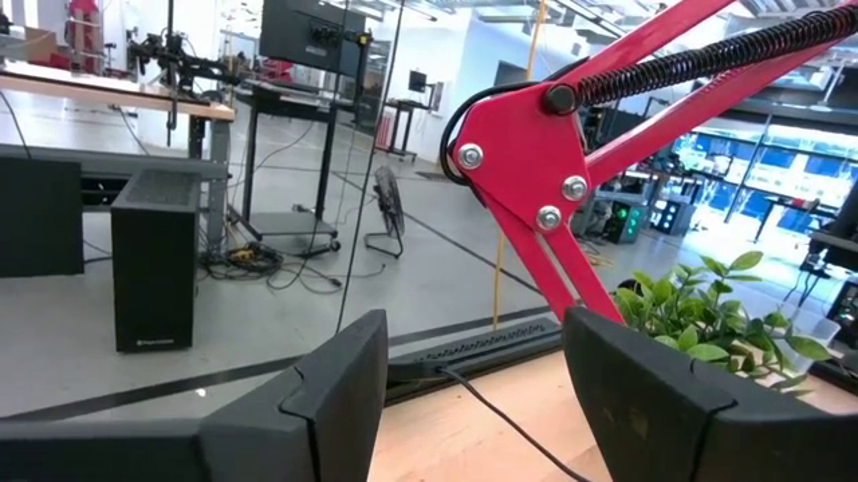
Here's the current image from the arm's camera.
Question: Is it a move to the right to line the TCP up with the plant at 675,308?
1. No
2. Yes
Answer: 2. Yes

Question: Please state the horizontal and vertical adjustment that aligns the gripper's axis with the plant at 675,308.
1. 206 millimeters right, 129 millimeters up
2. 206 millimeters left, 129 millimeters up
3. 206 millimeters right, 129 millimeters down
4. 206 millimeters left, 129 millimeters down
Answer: 3. 206 millimeters right, 129 millimeters down

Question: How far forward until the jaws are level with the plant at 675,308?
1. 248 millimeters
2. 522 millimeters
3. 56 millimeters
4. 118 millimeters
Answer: 1. 248 millimeters

